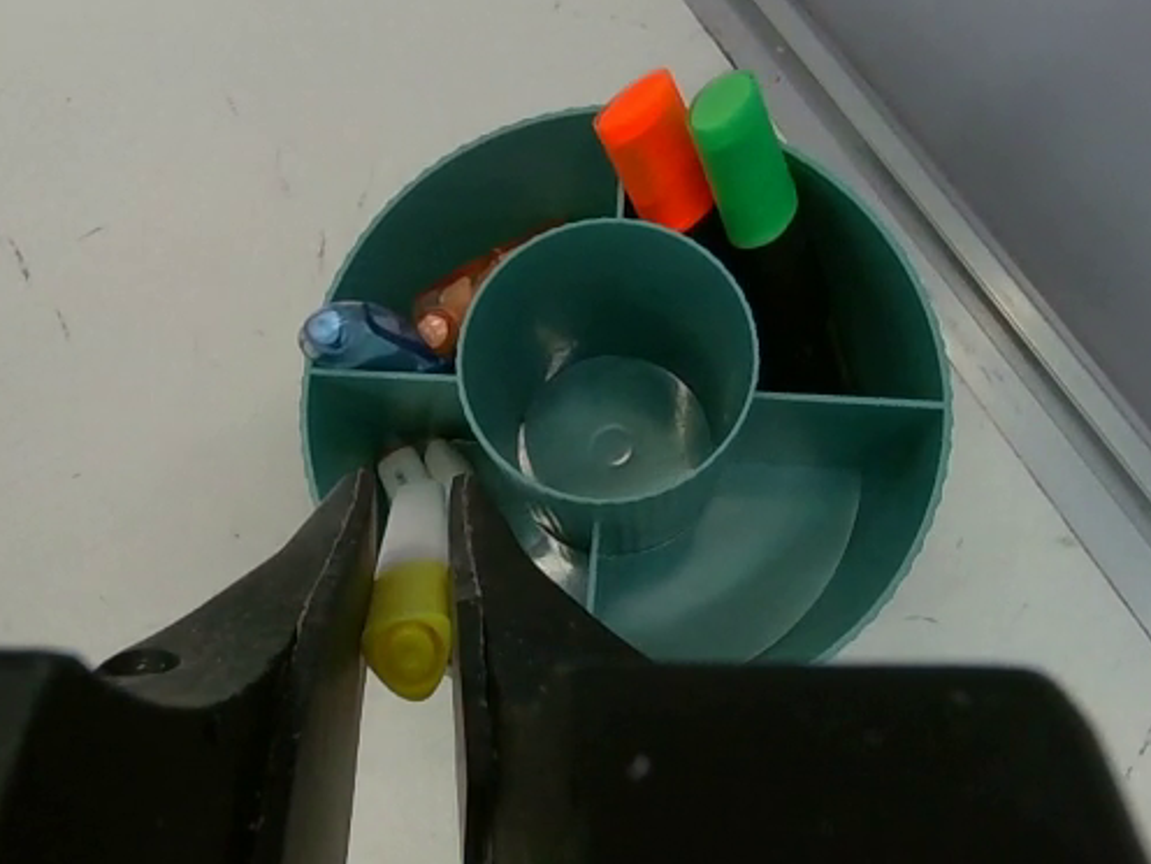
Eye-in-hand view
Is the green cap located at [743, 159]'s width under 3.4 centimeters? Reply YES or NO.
YES.
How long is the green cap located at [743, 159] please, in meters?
0.038 meters.
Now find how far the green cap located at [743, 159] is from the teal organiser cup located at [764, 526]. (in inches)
4.7 inches.
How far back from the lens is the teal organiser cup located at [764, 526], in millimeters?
264 millimeters.
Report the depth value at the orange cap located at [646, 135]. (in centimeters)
19.5 centimeters.
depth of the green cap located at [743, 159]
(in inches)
7.4 inches.
